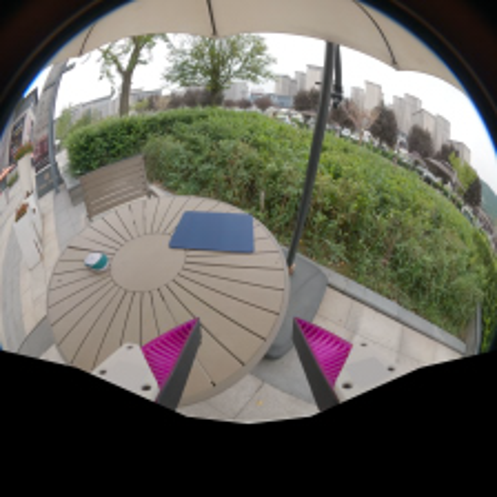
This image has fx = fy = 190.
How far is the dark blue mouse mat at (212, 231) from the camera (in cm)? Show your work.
Actual size ≈ 24.3 cm
Opposite edges: (177, 229), (252, 234)
Size in the image = √((252 − 177)² + (234 − 229)²) = 75 px
Distance = focal length × actual size ÷ size in the image = 190 × 24.3 ÷ 75 = 61.6 cm
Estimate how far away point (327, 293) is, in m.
1.394
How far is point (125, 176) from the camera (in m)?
0.989
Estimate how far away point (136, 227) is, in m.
0.590
